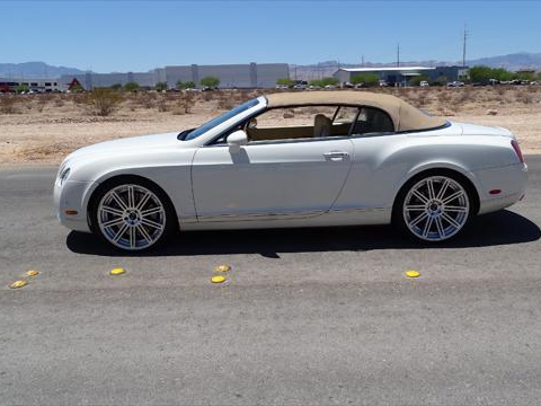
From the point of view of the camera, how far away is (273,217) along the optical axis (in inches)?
211

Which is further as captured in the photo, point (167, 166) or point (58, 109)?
point (58, 109)

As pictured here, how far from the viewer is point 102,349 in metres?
3.63

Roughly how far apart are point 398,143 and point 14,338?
11.7 feet

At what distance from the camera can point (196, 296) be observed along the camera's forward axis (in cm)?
440

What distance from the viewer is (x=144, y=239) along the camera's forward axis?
545cm

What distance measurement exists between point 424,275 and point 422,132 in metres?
1.53

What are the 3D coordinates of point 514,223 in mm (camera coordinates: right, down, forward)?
(2680, 229, 6168)

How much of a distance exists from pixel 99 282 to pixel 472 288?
3.00m

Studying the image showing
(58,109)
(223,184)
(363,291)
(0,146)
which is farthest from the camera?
(58,109)

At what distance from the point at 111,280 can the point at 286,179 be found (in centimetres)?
176

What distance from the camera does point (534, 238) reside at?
562cm

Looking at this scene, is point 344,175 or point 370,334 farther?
point 344,175

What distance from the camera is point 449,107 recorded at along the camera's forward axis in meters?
32.5

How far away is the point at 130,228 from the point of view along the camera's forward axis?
5.40m

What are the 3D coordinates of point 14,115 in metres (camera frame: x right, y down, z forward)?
(-13.72, -4.68, 31.15)

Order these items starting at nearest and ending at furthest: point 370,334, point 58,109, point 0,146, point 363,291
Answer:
point 370,334 < point 363,291 < point 0,146 < point 58,109

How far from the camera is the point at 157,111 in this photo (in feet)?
114

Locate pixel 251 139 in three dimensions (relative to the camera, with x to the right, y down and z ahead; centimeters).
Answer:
(-18, -63, 566)

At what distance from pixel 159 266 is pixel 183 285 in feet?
1.82

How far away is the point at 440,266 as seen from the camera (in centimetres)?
486

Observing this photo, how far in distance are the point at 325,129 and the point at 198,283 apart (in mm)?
2053

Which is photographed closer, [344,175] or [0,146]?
[344,175]
